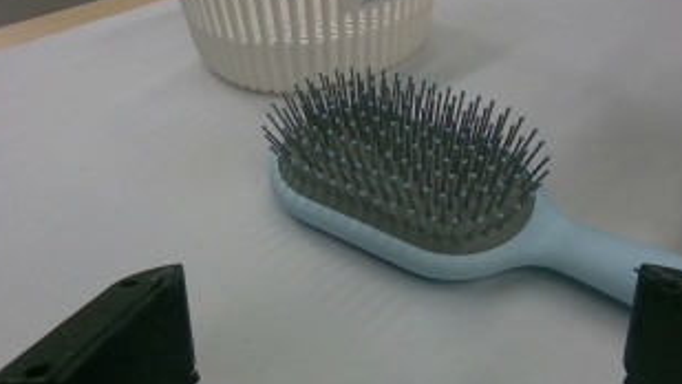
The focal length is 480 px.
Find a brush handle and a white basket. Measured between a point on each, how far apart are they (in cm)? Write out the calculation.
Brush handle: at (592, 254), depth ~ 17.1 cm
White basket: at (279, 34), depth ~ 23.8 cm
Difference across the image ~ 16.6 cm
Depth difference = 23.8 - 17.1 = 6.7 cm
Straight-line distance = sqrt(difference across the image**2 + depth difference**2) = sqrt(16.6**2 + 6.7**2) = 17.9 cm
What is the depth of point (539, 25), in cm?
33.0
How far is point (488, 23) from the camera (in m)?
0.333
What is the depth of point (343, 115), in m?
0.200
